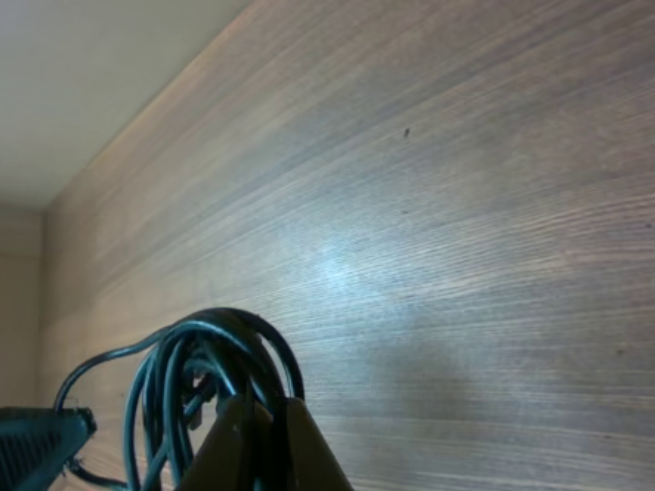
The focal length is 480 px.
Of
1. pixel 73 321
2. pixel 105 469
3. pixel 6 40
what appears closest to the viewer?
pixel 6 40

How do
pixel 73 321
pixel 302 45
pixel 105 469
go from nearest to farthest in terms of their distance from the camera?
pixel 302 45
pixel 105 469
pixel 73 321

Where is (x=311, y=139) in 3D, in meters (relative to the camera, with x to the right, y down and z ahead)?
(-0.017, -0.101, 0.461)

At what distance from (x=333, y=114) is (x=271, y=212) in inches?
4.56

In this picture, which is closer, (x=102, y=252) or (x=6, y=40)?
(x=6, y=40)

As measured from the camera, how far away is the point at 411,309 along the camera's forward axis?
0.370 metres

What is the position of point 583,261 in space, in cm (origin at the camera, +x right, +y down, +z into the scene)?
(14.8, 0.9, 29.8)

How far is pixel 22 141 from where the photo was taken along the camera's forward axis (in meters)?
0.761

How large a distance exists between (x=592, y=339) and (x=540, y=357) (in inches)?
1.21

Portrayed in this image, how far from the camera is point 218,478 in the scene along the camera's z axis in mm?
61

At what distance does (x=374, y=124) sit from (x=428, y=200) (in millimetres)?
87

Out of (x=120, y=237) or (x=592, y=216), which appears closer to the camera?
(x=592, y=216)

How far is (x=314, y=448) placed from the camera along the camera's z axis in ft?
0.231

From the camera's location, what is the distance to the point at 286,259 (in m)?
0.468

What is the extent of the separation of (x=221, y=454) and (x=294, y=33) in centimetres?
49.6

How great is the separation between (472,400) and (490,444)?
1.12 inches

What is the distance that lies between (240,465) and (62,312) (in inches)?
37.89

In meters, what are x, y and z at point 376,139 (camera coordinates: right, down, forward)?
(0.040, -0.089, 0.410)

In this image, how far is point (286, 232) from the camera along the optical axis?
472 millimetres

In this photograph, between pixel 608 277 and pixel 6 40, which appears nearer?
pixel 608 277

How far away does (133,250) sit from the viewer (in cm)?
69.6

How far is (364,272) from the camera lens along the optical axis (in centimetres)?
40.4

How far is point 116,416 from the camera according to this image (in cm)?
68.1
